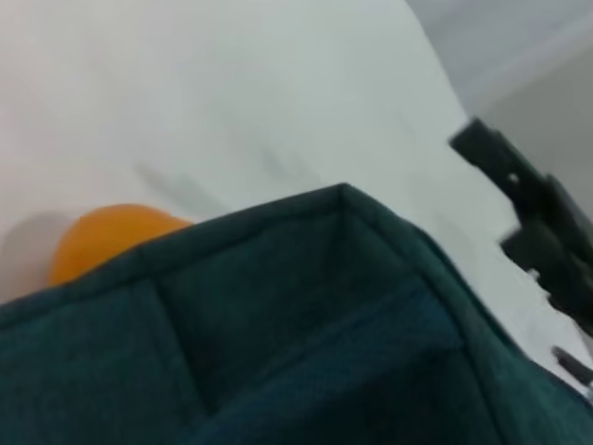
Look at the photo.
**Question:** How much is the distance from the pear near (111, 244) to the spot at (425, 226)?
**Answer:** 0.400 m

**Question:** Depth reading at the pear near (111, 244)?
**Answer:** 0.345 m

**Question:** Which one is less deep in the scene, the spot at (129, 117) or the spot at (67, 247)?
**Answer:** The spot at (67, 247)

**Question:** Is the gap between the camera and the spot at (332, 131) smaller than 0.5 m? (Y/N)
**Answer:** N

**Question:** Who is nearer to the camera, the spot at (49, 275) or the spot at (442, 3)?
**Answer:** The spot at (49, 275)

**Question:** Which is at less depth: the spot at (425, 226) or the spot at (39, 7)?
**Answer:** The spot at (39, 7)

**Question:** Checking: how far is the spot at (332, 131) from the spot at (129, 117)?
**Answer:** 0.208 m

